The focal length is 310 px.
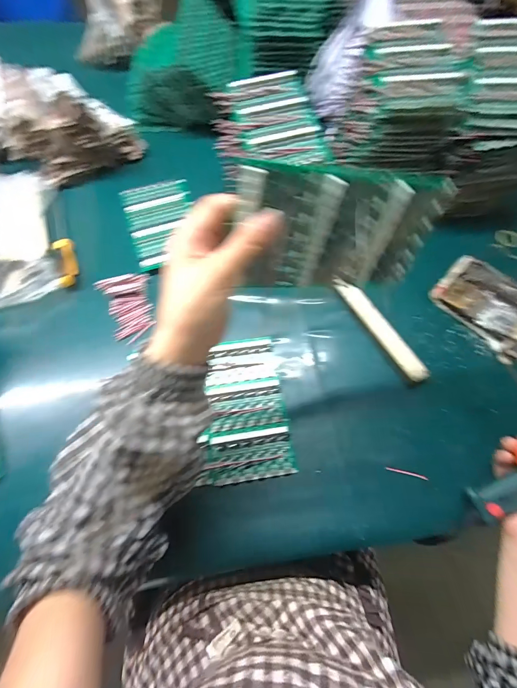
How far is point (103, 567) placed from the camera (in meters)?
0.236

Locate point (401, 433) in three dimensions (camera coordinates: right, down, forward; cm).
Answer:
(19.1, 12.0, 41.9)

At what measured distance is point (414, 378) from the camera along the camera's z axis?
0.426 meters

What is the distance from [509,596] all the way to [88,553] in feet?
1.371

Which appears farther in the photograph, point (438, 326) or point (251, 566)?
point (438, 326)

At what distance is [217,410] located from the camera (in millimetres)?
411

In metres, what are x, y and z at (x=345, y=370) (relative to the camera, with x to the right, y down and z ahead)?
(0.124, 0.038, 0.445)

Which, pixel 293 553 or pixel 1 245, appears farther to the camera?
pixel 1 245

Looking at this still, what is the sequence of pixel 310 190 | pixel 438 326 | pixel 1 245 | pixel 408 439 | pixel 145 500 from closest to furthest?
pixel 310 190 → pixel 145 500 → pixel 408 439 → pixel 438 326 → pixel 1 245

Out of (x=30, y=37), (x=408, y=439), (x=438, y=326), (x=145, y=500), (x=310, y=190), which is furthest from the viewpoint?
(x=30, y=37)

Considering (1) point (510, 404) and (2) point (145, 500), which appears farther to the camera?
(1) point (510, 404)

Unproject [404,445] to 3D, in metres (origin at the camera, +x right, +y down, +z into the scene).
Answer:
(0.192, 0.133, 0.412)

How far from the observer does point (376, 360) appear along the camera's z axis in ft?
1.481

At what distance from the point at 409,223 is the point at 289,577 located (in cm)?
41.3

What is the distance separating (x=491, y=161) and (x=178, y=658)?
0.767 metres

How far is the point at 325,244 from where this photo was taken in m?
0.270

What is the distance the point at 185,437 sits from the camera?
240mm

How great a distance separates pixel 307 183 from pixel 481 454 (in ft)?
1.260

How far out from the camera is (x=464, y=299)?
19.37 inches

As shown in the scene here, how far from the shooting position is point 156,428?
232 mm

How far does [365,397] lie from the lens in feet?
1.432

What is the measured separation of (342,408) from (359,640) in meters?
0.233

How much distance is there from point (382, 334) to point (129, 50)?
2.660ft
